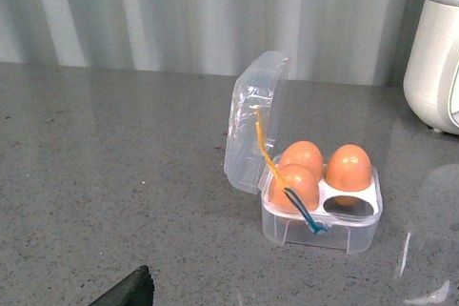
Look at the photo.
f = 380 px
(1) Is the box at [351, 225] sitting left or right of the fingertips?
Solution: right
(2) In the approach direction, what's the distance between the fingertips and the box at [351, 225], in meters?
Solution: 0.165 meters
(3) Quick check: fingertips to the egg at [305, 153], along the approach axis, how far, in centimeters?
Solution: 23.0 centimeters
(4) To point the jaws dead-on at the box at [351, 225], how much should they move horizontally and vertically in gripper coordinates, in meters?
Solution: right by 0.052 meters, down by 0.093 meters
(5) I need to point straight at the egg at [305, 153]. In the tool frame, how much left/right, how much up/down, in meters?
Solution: right by 0.019 meters, down by 0.062 meters
